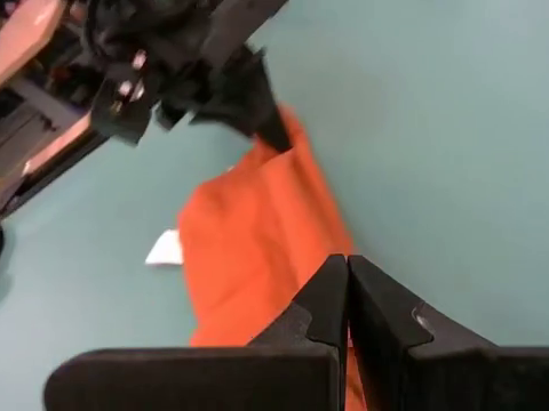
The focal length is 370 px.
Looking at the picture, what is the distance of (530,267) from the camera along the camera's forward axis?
0.565 ft

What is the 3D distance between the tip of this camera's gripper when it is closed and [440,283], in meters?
0.117

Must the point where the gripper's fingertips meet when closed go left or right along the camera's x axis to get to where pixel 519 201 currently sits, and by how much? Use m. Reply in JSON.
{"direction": "right", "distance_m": 0.116}

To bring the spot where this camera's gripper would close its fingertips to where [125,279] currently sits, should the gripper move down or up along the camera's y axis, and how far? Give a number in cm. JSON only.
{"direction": "down", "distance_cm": 5.0}

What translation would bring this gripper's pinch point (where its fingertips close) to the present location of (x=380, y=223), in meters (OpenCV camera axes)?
(0.049, -0.008, 0.131)

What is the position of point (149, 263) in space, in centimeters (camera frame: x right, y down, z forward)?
(-11.4, 5.3, 35.3)

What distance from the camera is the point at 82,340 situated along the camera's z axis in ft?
1.167

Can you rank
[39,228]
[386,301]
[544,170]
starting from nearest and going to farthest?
[386,301], [544,170], [39,228]

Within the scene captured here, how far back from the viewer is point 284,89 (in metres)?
0.371

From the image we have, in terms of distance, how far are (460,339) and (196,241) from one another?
267mm

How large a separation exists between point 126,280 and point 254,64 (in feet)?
0.761

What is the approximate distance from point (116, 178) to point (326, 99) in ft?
0.958

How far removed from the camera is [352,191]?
0.263m

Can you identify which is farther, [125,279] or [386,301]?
[125,279]

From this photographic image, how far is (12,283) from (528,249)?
570 millimetres

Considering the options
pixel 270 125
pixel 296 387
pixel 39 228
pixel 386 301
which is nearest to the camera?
pixel 296 387

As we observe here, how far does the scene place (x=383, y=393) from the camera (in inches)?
2.68

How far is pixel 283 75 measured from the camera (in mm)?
382

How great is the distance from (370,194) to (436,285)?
0.263ft

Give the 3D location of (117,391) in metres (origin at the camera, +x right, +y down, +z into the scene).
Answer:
(-0.015, 0.018, 0.038)

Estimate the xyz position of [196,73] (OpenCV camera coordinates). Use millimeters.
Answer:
(-56, -95, 274)

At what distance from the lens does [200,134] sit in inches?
16.35

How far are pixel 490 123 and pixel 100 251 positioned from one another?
1.278ft

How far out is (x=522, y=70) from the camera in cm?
23.0

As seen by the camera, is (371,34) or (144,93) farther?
(371,34)

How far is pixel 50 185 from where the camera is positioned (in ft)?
1.958

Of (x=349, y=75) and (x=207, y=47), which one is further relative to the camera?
(x=349, y=75)
